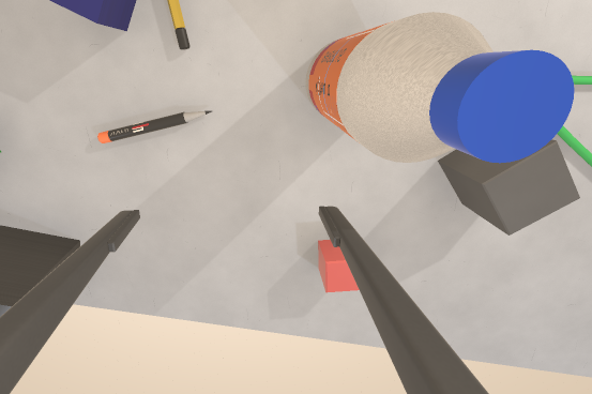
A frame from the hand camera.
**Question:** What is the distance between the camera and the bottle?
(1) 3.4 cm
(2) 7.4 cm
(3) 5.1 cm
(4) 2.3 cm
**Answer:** (2) 7.4 cm

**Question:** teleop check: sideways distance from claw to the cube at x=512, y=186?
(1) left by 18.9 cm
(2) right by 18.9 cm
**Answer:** (2) right by 18.9 cm

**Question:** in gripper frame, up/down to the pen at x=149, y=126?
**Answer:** up by 1.4 cm

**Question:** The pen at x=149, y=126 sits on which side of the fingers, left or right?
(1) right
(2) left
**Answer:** (2) left

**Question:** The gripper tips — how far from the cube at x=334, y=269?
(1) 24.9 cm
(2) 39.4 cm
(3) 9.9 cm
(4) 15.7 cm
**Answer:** (4) 15.7 cm

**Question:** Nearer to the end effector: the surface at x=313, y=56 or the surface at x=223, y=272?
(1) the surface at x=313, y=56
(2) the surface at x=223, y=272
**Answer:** (1) the surface at x=313, y=56

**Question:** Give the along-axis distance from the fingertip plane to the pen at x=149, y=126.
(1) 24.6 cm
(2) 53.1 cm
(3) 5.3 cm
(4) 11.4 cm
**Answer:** (4) 11.4 cm

